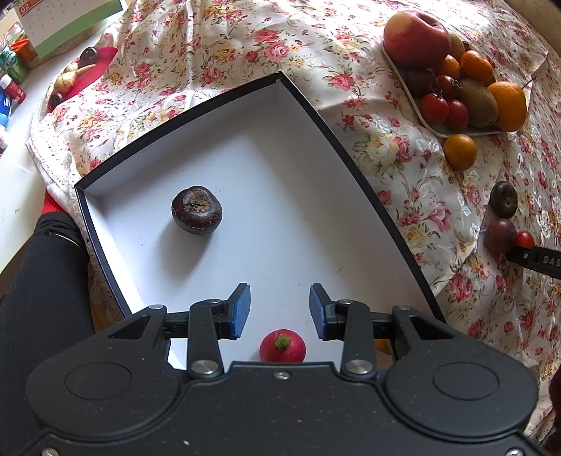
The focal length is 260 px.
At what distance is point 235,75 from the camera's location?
258mm

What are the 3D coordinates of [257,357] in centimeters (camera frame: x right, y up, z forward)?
(-2.1, -10.7, 19.9)

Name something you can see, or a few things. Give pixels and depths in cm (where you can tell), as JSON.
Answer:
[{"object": "apple", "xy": [416, 37], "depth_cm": 18.0}, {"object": "red radish", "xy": [282, 346], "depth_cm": 17.2}, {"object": "dark brown chestnut-like fruit", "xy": [196, 209], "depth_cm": 18.8}, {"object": "floral tablecloth", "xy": [386, 154], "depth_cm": 20.7}, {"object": "loose orange fruit", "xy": [460, 152], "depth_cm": 20.5}, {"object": "tray", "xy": [456, 132]}]

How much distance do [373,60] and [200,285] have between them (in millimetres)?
280

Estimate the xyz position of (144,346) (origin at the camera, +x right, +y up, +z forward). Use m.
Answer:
(-0.041, -0.034, 0.063)

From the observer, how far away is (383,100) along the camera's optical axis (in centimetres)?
21.5

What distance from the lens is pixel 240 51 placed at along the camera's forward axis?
0.247m

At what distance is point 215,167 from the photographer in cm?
22.4

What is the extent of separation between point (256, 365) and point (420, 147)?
0.751 ft

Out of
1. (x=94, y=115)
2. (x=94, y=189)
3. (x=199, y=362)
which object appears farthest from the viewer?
(x=94, y=115)

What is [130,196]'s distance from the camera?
0.210 meters

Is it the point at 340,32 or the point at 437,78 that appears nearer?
the point at 437,78

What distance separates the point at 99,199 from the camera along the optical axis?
203 mm

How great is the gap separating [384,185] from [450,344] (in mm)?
170

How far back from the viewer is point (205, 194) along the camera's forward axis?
20.0cm

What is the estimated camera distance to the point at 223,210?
8.57 inches

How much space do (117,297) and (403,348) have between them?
0.183 metres

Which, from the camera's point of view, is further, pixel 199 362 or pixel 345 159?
pixel 345 159
